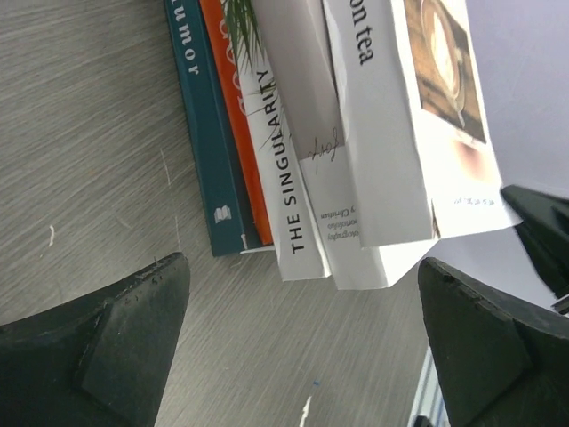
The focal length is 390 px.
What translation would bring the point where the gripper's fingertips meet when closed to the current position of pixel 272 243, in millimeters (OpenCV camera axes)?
(-16, 4, 144)

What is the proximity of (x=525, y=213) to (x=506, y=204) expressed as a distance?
0.051 feet

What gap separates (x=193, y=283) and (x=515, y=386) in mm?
244

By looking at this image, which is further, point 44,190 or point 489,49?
point 489,49

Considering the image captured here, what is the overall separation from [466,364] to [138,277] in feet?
0.317

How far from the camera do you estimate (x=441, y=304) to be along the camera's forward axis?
118mm

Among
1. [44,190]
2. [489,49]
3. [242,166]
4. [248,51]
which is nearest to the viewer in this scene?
[44,190]

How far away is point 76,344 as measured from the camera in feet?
0.260

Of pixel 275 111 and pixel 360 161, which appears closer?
pixel 360 161

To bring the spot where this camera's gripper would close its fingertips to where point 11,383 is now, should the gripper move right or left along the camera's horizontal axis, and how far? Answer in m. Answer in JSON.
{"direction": "left", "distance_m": 0.050}

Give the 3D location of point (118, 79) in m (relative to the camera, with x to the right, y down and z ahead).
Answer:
(-0.120, -0.097, 0.285)

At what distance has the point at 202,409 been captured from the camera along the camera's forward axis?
0.890ft

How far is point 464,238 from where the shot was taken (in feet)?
1.734

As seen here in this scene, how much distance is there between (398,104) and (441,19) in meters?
0.103

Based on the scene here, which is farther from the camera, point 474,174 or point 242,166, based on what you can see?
point 242,166

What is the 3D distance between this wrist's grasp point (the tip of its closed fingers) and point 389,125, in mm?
88

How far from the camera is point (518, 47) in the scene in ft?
1.204

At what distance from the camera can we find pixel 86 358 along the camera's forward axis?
8.3 centimetres

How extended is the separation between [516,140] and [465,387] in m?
0.406

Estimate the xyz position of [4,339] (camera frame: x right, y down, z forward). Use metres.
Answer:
(-0.049, 0.022, 0.070)

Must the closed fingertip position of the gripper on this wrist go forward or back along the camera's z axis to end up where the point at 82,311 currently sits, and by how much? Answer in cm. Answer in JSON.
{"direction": "back", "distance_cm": 5.8}

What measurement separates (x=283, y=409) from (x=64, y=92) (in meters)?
0.288

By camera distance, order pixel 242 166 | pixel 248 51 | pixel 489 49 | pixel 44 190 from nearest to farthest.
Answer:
1. pixel 44 190
2. pixel 248 51
3. pixel 242 166
4. pixel 489 49

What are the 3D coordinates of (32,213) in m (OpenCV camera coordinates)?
(-0.145, 0.000, 0.229)

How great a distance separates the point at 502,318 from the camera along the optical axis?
8.1 centimetres

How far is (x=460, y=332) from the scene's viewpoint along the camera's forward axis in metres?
0.103

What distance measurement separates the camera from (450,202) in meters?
0.197
